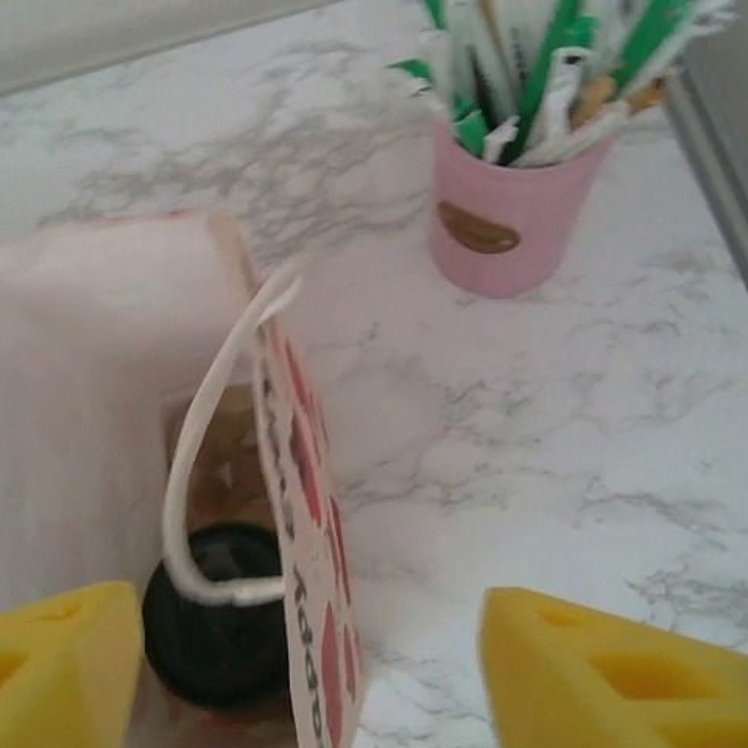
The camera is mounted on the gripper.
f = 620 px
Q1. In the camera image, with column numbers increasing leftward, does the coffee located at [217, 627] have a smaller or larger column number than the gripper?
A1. larger

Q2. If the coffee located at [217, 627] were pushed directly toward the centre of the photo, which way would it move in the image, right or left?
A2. right

